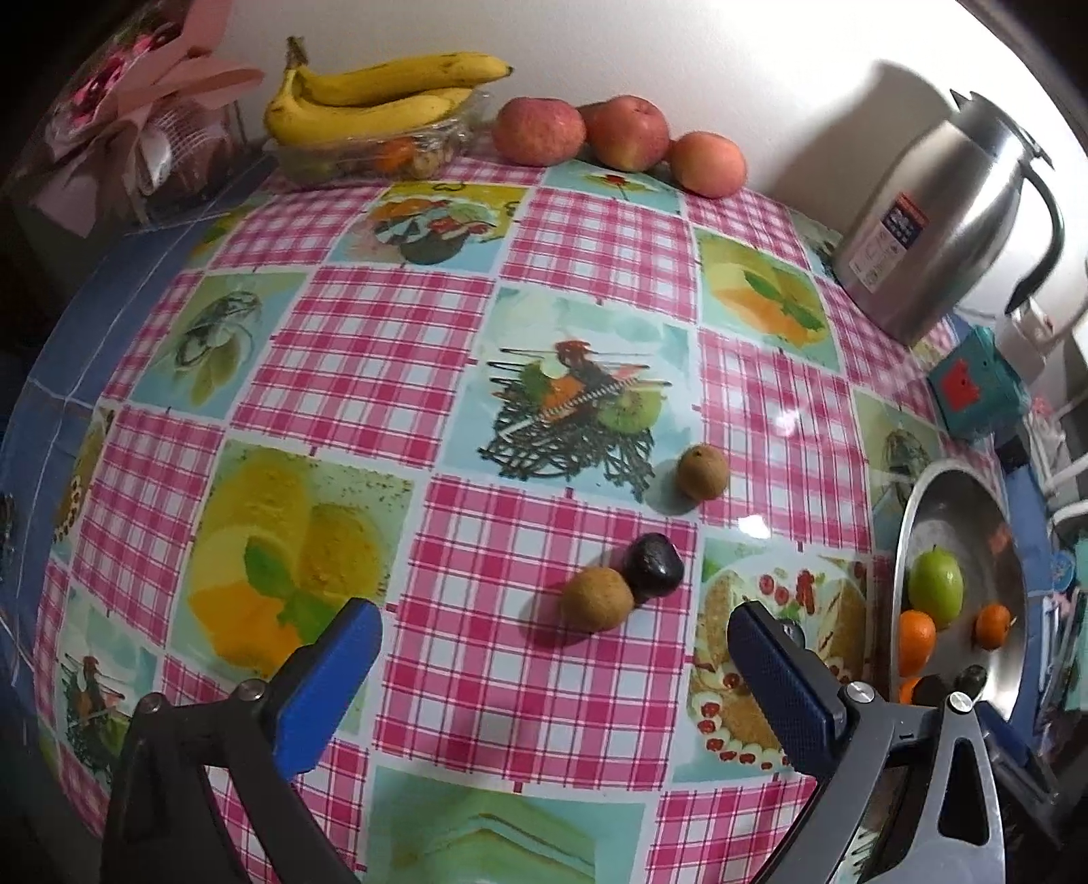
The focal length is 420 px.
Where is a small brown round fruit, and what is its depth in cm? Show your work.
Pixel: (595, 602)
Edge pixels: (567, 622), (623, 580)
Size in pixels = √((623 − 567)² + (622 − 580)²) = 70 px
Real size ≈ 2.6 cm
Distance = focal length × real size ÷ size in pixels = 420 × 2.6 ÷ 70 = 15.6 cm
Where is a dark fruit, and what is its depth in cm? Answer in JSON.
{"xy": [651, 569], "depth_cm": 14.9}
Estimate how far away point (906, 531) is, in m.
0.158
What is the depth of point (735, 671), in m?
0.158
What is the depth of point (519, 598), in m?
0.161
